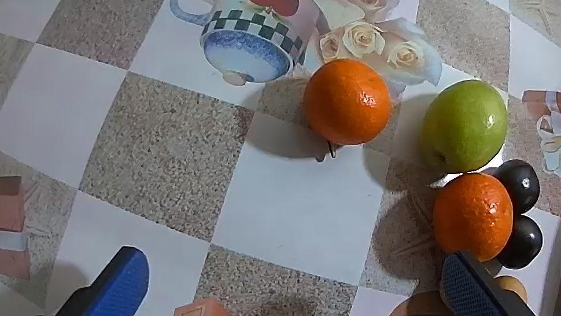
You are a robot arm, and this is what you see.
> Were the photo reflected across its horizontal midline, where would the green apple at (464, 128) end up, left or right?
right
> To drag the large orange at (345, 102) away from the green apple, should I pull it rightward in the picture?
no
